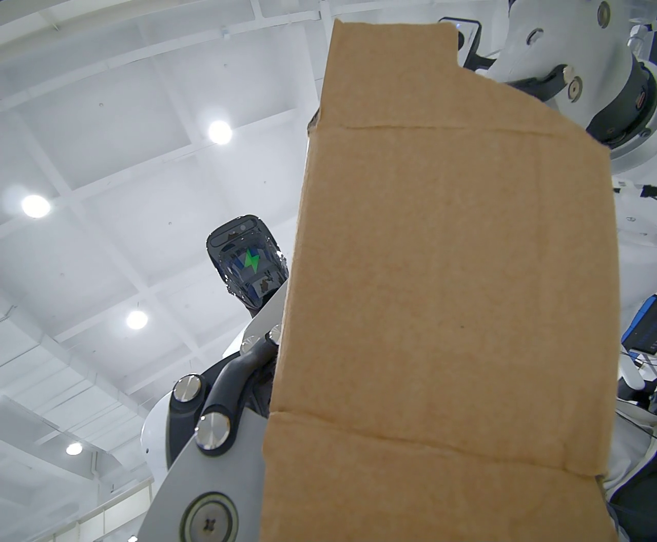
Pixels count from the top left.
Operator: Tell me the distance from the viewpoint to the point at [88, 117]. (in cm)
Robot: 224.4
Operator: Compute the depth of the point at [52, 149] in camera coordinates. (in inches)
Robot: 88.4
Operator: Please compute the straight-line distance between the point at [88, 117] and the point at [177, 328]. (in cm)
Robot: 271.7
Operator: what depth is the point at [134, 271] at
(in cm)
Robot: 301.4
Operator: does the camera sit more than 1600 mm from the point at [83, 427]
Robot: Yes.
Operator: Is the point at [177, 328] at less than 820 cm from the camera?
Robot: Yes.
